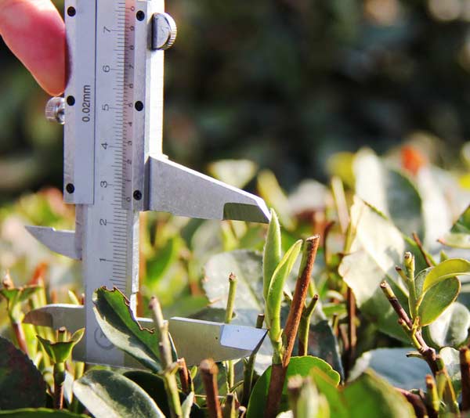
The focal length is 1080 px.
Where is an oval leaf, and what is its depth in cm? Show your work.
Location: (271, 252)
Endpoints: (265, 298), (273, 210)
Size in pixels = √((273 - 265)² + (298 - 210)²) = 88 px
True size ≈ 2.2 cm
Distance from the camera = focal length × true size / size in pixels = 1080 × 2.2 / 88 = 27.0 cm
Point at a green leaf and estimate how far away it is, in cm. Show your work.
Location: (376, 267)
Endpoints: (360, 199), (388, 334)
Size in pixels = √((388 - 360)² + (334 - 199)²) = 138 px
True size ≈ 3.9 cm
Distance from the camera = focal length × true size / size in pixels = 1080 × 3.9 / 138 = 30.5 cm
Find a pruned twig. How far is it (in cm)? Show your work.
Location: (250, 369)
Endpoints: (244, 405), (260, 314)
Size in pixels = √((260 - 244)² + (405 - 314)²) = 92 px
True size ≈ 2.4 cm
Distance from the camera = focal length × true size / size in pixels = 1080 × 2.4 / 92 = 28.2 cm
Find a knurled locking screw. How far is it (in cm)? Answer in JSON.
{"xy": [163, 31], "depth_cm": 29.5}
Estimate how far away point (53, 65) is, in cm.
31.5
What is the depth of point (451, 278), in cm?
27.3
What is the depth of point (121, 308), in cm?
27.9
